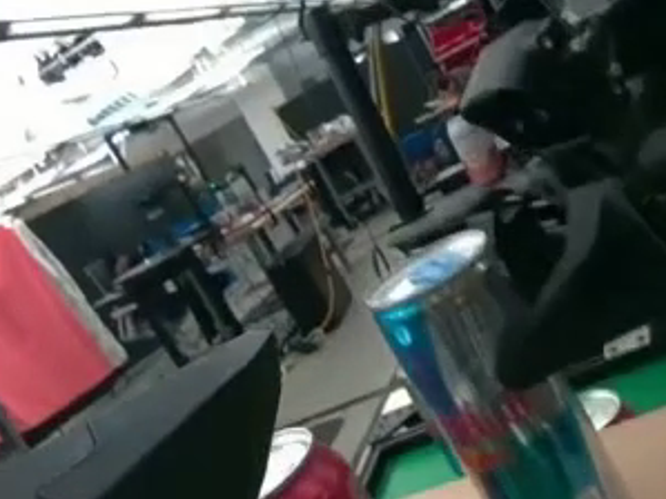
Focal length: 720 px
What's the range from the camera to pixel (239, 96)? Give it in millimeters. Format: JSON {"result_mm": 5294}
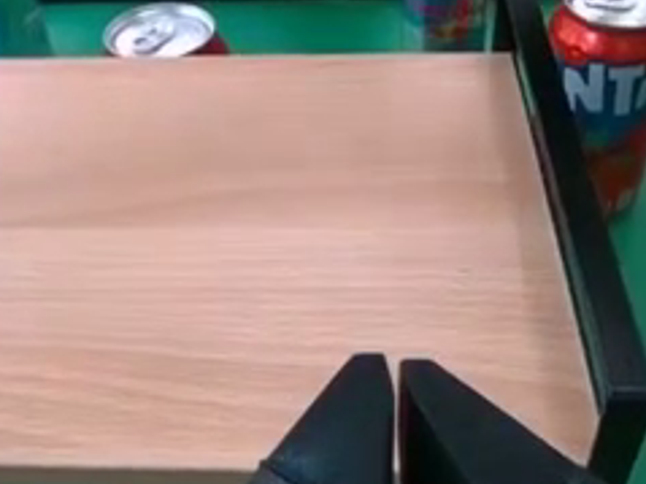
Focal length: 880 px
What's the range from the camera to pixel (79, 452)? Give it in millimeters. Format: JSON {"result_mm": 218}
